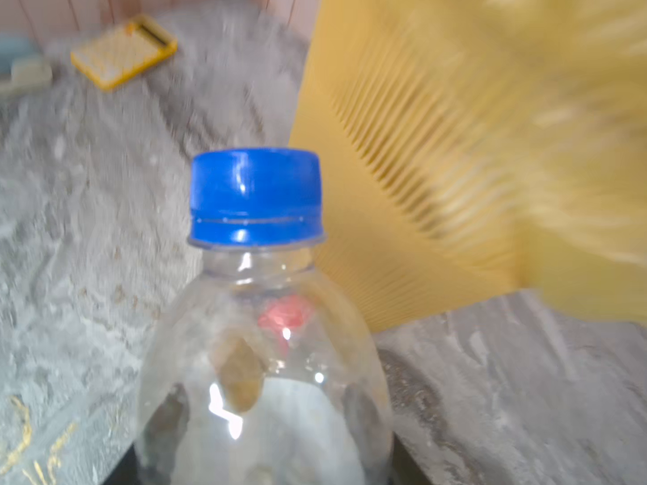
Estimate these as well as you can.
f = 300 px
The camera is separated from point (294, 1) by 22.5 in.
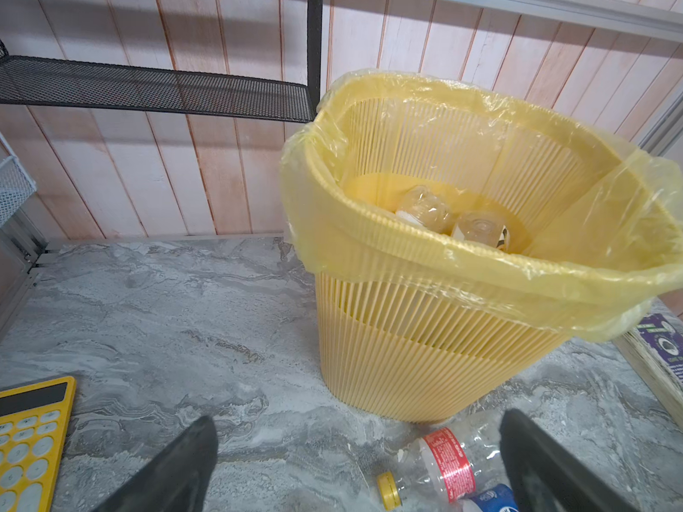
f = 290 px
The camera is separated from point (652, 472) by 13.4 in.
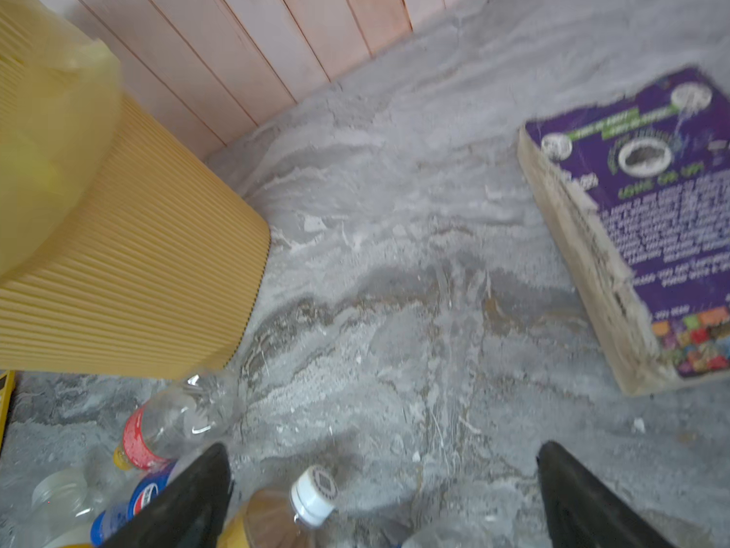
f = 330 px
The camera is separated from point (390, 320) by 11.3 in.
